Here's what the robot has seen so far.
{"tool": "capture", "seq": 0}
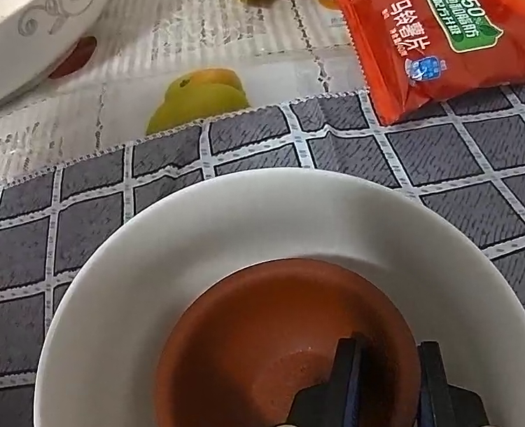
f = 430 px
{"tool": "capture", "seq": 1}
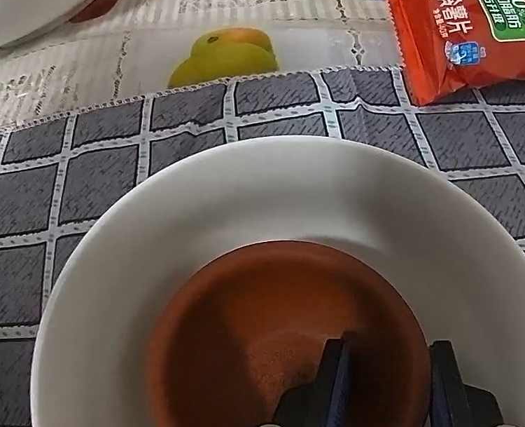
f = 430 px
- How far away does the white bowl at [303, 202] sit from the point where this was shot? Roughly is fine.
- 12 centimetres.
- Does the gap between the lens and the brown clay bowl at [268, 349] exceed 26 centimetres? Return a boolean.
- False
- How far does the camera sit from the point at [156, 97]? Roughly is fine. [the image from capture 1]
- 20 centimetres.
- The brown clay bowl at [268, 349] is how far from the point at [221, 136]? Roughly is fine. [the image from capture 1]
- 10 centimetres.
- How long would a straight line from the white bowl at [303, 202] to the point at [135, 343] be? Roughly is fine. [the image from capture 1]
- 6 centimetres.
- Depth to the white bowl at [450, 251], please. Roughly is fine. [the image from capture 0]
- 10 centimetres.
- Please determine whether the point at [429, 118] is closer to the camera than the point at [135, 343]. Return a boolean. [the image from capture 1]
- False
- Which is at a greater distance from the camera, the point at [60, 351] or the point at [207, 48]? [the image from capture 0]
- The point at [207, 48].
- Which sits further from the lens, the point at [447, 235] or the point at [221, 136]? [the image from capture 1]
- The point at [221, 136].
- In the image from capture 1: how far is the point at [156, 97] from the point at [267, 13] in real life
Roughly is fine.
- 9 centimetres.
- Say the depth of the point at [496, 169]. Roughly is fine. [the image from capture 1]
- 17 centimetres.
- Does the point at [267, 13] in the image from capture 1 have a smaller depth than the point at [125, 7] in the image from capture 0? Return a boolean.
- True
